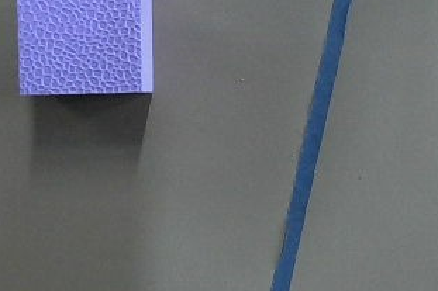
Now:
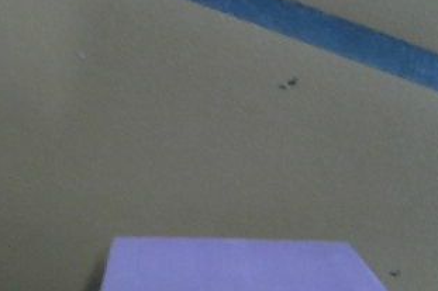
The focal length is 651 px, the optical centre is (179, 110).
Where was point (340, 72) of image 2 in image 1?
out of view
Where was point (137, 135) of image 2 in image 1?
out of view
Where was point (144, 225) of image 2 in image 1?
out of view
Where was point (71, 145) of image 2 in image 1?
out of view
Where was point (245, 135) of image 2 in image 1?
out of view
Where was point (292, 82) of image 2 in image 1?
out of view
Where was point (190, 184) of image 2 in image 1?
out of view
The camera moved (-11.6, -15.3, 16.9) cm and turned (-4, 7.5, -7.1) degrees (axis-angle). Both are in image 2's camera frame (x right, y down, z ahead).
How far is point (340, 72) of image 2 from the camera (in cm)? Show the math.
In image 1: out of view, so can't triangulate
Estimated depth ≈ 18.3 cm
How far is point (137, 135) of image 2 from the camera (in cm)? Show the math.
In image 1: out of view, so can't triangulate
Estimated depth ≈ 18.1 cm
